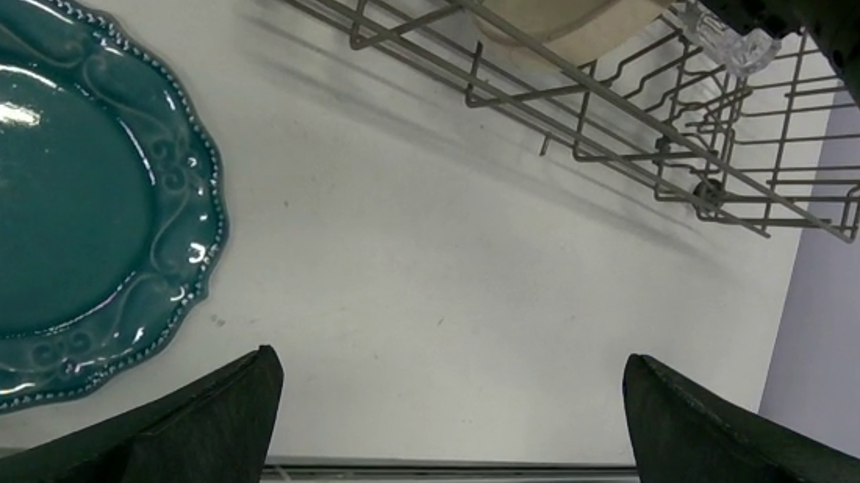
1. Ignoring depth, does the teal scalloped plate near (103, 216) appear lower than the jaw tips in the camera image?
No.
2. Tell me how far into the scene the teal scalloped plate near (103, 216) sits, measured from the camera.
Estimated at 319 millimetres.
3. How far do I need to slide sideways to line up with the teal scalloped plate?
Best guess: 191 millimetres left.
